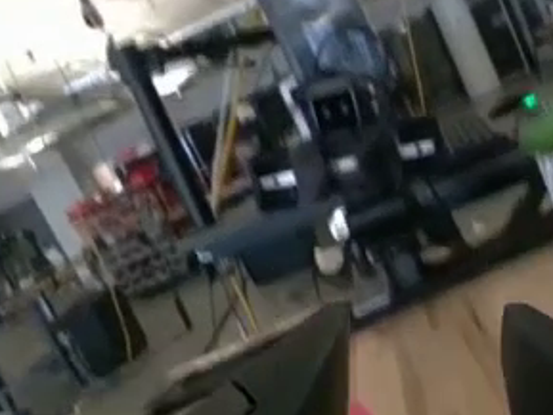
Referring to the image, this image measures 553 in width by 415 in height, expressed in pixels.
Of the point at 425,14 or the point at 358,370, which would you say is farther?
the point at 425,14

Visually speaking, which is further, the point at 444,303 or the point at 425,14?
the point at 425,14

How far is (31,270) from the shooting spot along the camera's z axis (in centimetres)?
436.6

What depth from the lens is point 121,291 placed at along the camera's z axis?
3856 millimetres

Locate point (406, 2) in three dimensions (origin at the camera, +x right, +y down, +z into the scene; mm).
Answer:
(817, -1280, 3821)

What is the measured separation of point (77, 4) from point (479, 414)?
14.303ft

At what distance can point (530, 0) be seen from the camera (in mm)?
3654

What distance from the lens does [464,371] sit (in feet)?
1.398

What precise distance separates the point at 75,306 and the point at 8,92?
1.660 metres

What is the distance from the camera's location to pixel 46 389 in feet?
12.106

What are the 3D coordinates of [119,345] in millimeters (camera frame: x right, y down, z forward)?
(-880, 791, 3699)

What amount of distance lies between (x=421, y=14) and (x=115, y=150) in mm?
2241

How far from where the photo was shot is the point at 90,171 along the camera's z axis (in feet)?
14.642

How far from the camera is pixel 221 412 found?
0.068 m

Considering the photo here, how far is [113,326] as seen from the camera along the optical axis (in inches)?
146.91

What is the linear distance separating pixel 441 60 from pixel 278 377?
3.985 meters

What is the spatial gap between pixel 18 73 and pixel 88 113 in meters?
0.519

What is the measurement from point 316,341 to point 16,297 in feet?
14.031

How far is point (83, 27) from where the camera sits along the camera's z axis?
4.313 m

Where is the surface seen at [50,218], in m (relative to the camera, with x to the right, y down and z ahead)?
(-1.488, 0.080, 4.418)
